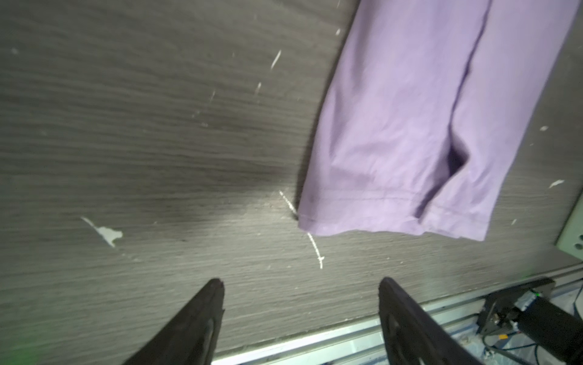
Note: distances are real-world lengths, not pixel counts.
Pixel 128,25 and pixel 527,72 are 305mm apart.
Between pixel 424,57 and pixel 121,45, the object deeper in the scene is pixel 424,57.
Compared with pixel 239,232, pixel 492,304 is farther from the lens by 158mm.
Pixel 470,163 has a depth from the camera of 180mm.
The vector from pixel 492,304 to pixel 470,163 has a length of 252mm.
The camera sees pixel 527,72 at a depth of 187mm.
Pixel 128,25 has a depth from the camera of 90mm.
